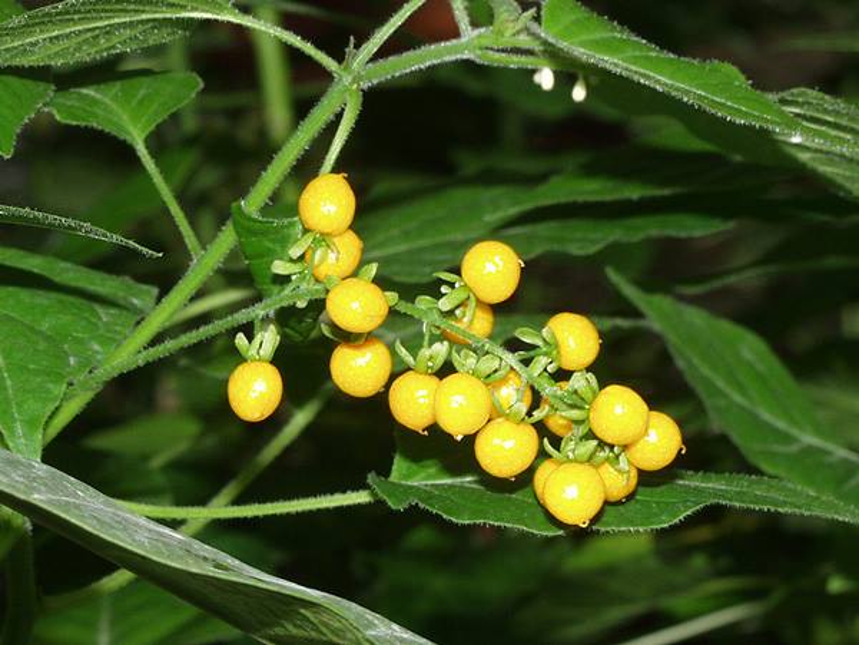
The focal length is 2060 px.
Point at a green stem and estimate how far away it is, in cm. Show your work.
Position in the image: (219, 498)
Edge pixels: (53, 607), (331, 392)
Span in the image = √((331 - 53)² + (607 - 392)²) = 351 px
Physical span ≈ 4.0 cm
Distance from the camera = focal length × physical span / span in the image = 2060 × 4.0 / 351 = 23.5 cm
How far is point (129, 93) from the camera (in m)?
0.241
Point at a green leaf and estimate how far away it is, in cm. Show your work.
Position in the image: (126, 103)
Edge pixels: (55, 115), (199, 89)
Span in the image = √((199 - 55)² + (115 - 89)²) = 146 px
Physical span ≈ 1.7 cm
Distance from the camera = focal length × physical span / span in the image = 2060 × 1.7 / 146 = 24.0 cm
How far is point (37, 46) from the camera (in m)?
0.203
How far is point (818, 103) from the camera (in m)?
0.202
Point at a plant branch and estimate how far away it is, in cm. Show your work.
Position in the image: (255, 508)
Edge pixels: (123, 505), (375, 499)
Span in the image = √((375 - 123)² + (505 - 499)²) = 252 px
Physical span ≈ 2.5 cm
Distance from the camera = focal length × physical span / span in the image = 2060 × 2.5 / 252 = 20.4 cm
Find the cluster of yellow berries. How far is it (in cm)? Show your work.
Position in the image: (478, 371)
Edge pixels: (294, 255), (663, 466)
Span in the image = √((663 - 294)² + (466 - 255)²) = 425 px
Physical span ≈ 4.0 cm
Distance from the camera = focal length × physical span / span in the image = 2060 × 4.0 / 425 = 19.4 cm
